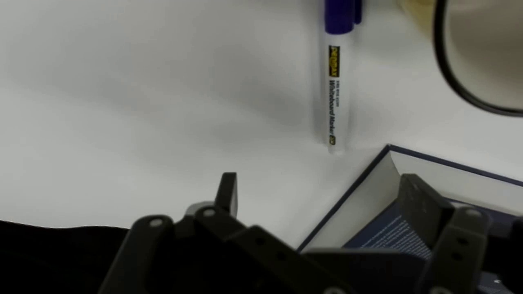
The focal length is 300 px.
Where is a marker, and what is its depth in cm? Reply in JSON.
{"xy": [335, 82], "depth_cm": 18.0}
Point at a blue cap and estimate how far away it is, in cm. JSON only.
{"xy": [344, 27], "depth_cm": 15.7}
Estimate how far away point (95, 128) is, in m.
0.230
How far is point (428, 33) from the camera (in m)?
0.173
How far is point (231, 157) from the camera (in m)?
0.249
